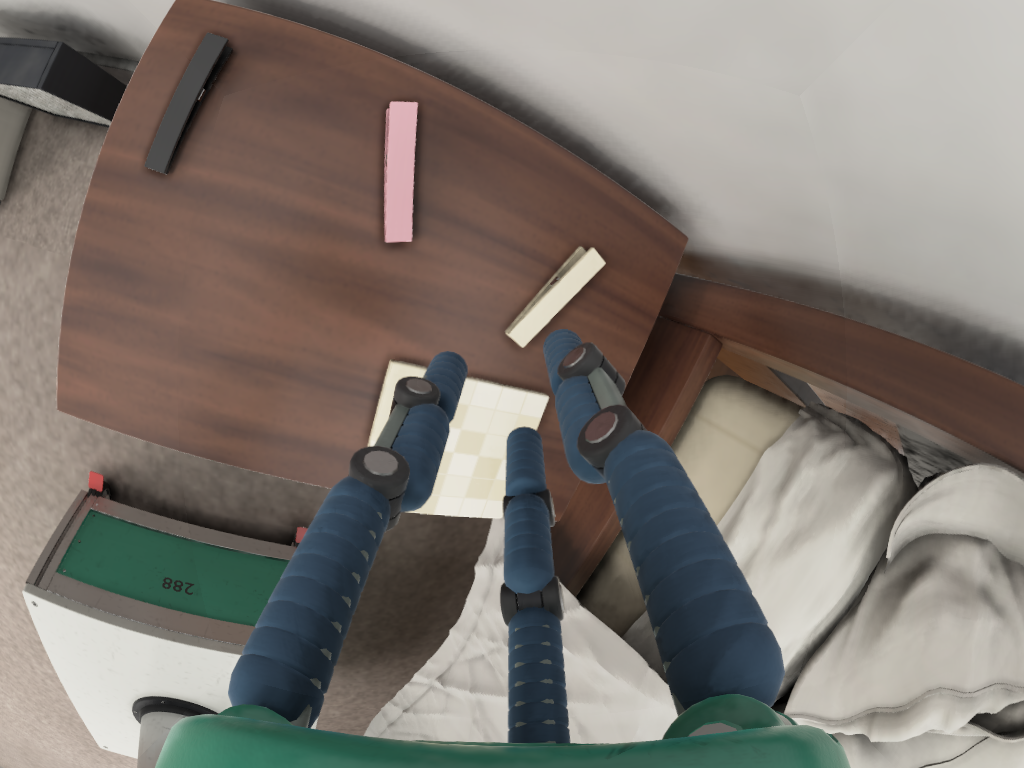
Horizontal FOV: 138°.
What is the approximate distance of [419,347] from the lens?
27.8 cm

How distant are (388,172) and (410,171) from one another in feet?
0.04

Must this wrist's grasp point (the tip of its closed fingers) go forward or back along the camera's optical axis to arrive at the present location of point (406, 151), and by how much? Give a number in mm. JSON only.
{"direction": "forward", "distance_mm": 49}

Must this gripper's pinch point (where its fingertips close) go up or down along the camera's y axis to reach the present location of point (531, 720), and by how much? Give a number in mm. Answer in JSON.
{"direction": "down", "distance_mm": 76}

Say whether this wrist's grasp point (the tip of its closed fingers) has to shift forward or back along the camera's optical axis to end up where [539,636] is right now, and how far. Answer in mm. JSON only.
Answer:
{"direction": "back", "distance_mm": 63}

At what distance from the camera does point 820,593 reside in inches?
9.77

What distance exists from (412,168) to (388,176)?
0.01 m

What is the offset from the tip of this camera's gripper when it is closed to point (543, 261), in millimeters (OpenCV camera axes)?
(22, -93, 125)

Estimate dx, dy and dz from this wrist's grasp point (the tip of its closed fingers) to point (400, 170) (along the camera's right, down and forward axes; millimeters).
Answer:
(-65, -131, 53)

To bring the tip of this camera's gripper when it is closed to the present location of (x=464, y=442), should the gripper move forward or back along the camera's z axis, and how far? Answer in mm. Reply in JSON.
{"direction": "forward", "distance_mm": 142}

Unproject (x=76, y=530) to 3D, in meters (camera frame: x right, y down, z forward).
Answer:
(-0.684, 0.230, 0.387)

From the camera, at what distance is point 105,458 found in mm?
514

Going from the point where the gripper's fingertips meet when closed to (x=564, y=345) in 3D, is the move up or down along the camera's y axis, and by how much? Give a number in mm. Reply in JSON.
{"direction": "up", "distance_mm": 20}

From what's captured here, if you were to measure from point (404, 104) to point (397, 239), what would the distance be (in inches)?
3.24

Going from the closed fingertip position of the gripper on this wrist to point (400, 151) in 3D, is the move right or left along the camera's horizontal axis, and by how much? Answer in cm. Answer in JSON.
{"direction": "left", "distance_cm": 6.4}

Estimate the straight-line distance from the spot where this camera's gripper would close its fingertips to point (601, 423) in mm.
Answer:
77

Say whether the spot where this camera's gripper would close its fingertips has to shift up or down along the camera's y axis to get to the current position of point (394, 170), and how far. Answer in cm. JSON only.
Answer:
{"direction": "up", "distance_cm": 13.0}

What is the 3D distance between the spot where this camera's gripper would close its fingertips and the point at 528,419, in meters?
0.16

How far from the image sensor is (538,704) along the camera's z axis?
0.280 ft

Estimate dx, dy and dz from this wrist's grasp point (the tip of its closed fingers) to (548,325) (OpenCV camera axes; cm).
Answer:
(2.7, -5.0, 14.5)
